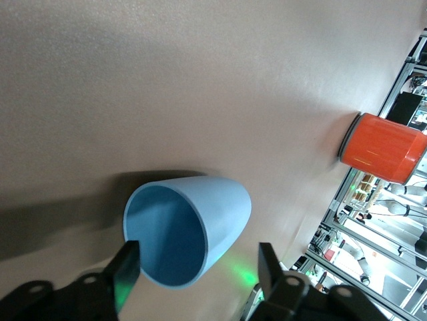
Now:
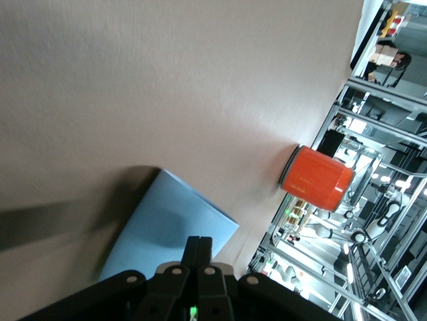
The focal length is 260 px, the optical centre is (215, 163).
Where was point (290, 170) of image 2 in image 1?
[350, 141]
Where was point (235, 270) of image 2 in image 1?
[295, 247]
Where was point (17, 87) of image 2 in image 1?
[56, 76]
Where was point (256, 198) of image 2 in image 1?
[311, 173]
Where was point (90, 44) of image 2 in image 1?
[111, 30]
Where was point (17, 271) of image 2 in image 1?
[81, 231]
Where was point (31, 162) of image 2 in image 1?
[78, 140]
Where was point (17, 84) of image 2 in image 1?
[56, 74]
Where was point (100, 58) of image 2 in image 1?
[122, 42]
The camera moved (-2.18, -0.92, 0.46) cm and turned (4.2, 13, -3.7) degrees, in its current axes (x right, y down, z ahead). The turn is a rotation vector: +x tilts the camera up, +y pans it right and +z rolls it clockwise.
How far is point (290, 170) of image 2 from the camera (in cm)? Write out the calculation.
Match in image 1: (350, 141)
Lens distortion: small
Corrected for the turn = (350, 141) rotated by (-4.2, -13, 3.7) degrees = (282, 167)
Shift in x = 282 − 290 = -8 px, too small to triangulate
Estimated depth ≈ 89.7 cm
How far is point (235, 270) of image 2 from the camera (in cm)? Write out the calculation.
Match in image 1: (295, 247)
Lens distortion: small
Corrected for the turn = (295, 247) rotated by (-4.2, -13, 3.7) degrees = (229, 268)
Shift in x = 229 − 235 = -6 px, too small to triangulate
Estimated depth ≈ 109.1 cm
